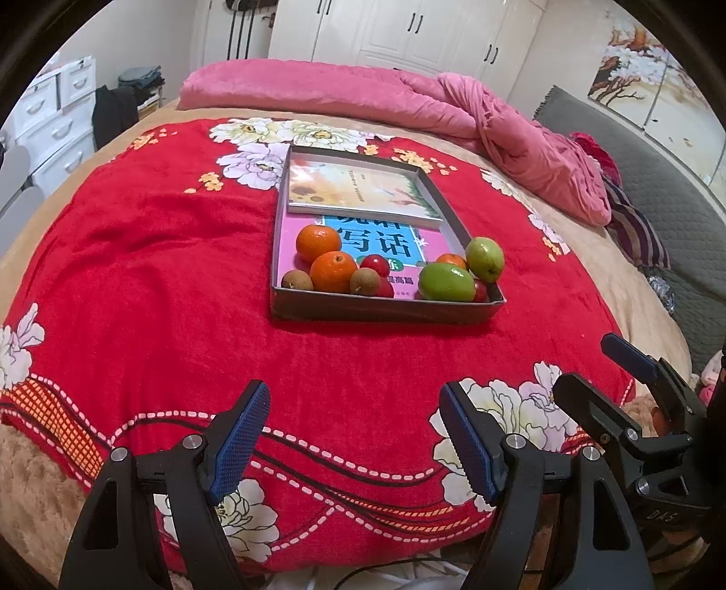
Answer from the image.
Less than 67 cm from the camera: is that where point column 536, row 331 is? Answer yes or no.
Yes.
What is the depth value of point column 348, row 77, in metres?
Approximately 0.632 m.
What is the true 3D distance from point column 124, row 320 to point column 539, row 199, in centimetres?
Approximately 92.5 cm.
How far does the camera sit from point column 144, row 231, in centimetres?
Approximately 23.4 cm.
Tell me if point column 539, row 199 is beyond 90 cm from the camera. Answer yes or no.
No.
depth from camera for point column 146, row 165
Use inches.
Approximately 11.6 in.
